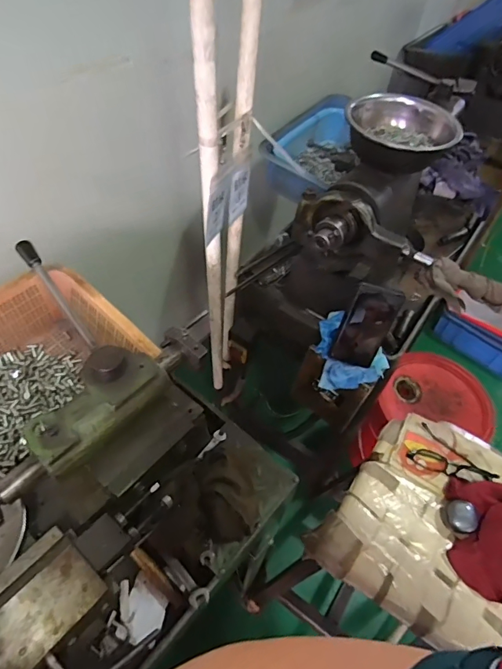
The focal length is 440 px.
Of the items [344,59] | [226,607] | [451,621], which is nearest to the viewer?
[451,621]

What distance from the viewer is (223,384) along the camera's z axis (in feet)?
4.10

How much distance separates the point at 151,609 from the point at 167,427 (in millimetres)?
234

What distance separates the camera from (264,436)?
4.547 ft

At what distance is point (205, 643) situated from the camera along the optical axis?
3.648 ft

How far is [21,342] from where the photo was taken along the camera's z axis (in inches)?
28.46

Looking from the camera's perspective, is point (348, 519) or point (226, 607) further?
point (226, 607)

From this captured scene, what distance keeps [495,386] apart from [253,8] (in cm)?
147.2

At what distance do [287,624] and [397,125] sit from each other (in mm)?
1133

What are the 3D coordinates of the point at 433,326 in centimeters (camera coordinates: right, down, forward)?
(72.0, -3.1, 174.0)

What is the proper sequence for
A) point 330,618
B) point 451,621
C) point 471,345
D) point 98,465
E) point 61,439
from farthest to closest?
point 471,345 > point 330,618 > point 451,621 > point 98,465 > point 61,439

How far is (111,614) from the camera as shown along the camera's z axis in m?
0.55

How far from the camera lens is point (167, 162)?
107.5cm

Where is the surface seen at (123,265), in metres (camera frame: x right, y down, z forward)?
(-0.321, -0.173, 1.112)

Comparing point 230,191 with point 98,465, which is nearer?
point 98,465

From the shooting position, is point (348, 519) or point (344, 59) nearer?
point (348, 519)

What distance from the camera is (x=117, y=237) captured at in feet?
3.49

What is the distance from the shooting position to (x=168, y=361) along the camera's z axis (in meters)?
0.51

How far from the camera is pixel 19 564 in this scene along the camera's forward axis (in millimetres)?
395

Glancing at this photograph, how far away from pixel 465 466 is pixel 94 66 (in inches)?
35.56

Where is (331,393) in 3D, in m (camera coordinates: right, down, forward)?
(0.155, 0.114, 0.842)

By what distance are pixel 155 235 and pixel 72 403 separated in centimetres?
78.6

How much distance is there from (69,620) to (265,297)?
2.100 ft
